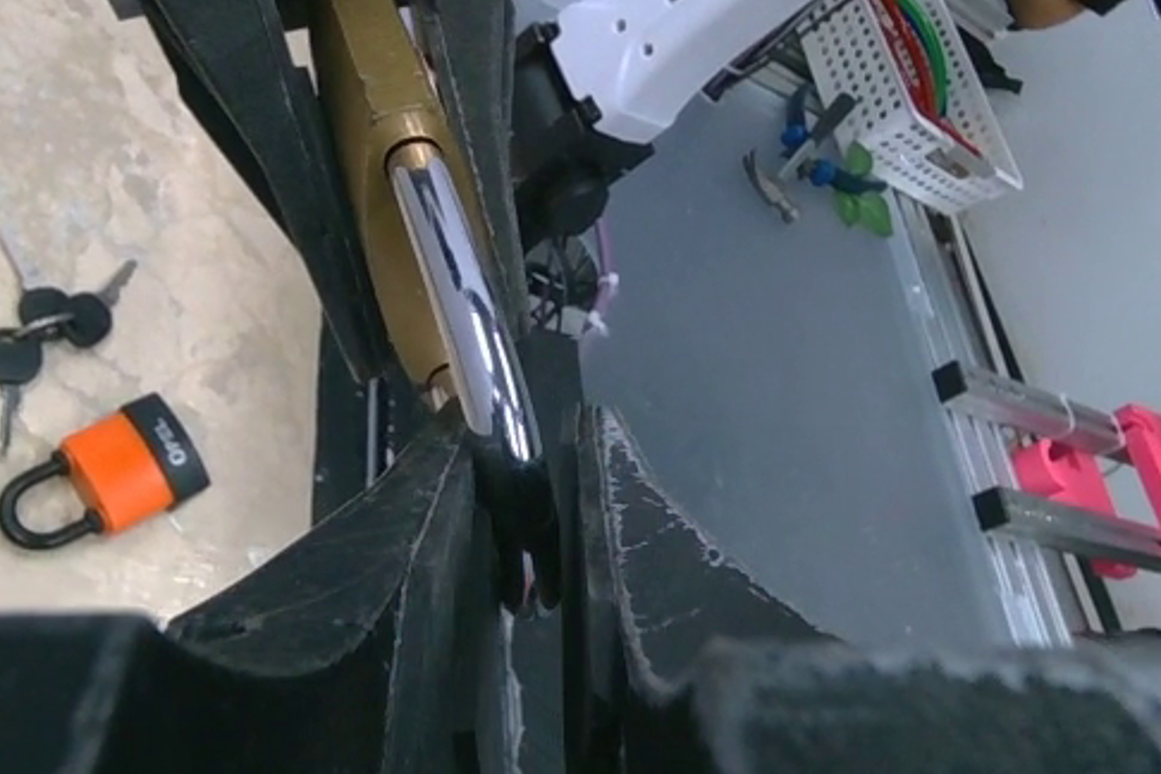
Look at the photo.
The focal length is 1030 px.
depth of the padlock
39.9 cm
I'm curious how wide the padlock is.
4.1 cm
